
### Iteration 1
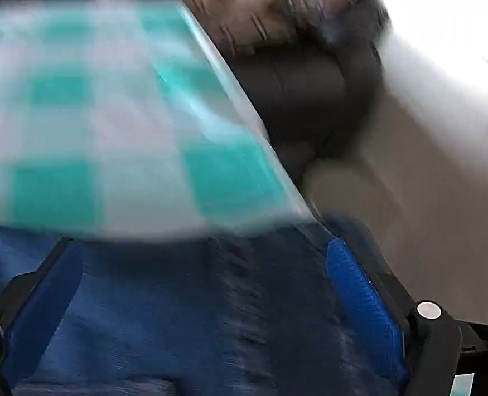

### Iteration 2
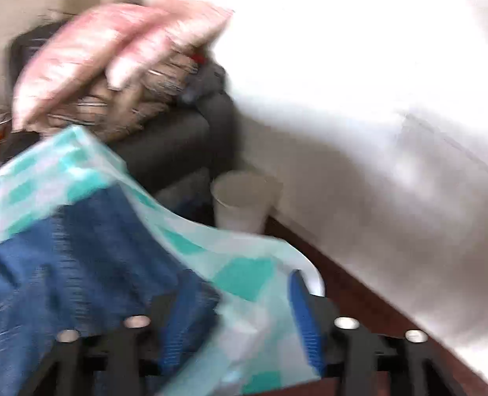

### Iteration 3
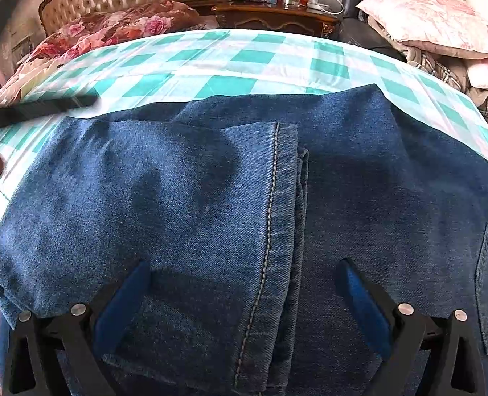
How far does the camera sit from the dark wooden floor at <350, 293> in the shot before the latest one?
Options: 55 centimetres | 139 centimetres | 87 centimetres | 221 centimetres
87 centimetres

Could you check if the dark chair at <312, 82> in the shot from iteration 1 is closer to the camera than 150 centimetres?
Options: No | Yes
Yes

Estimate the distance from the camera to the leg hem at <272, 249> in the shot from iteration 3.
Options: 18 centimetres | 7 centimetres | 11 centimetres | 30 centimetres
11 centimetres

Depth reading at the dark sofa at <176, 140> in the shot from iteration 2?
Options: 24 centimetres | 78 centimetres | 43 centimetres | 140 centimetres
78 centimetres

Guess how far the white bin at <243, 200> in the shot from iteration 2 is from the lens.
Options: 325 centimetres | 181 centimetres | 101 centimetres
101 centimetres

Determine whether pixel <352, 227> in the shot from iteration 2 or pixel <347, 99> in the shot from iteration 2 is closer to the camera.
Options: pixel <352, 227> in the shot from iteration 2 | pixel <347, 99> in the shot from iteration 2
pixel <347, 99> in the shot from iteration 2

